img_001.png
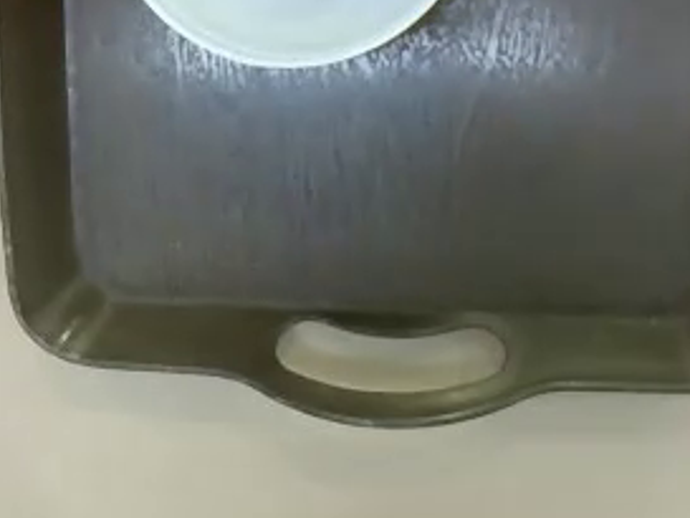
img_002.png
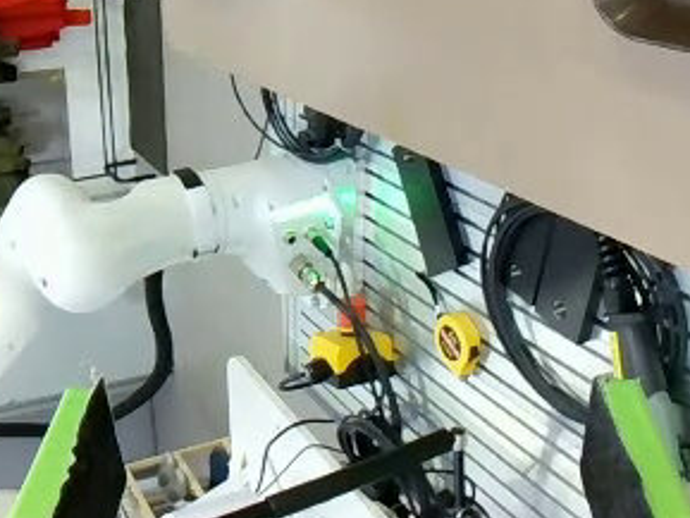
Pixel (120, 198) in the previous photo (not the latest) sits 34.8 centimetres from the camera.
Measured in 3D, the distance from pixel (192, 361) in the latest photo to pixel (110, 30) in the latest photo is 177.0 centimetres.
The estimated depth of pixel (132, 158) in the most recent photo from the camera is 457.7 centimetres.
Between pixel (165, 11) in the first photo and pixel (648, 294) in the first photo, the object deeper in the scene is pixel (648, 294) in the first photo.
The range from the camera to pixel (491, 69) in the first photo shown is 32.0 centimetres.
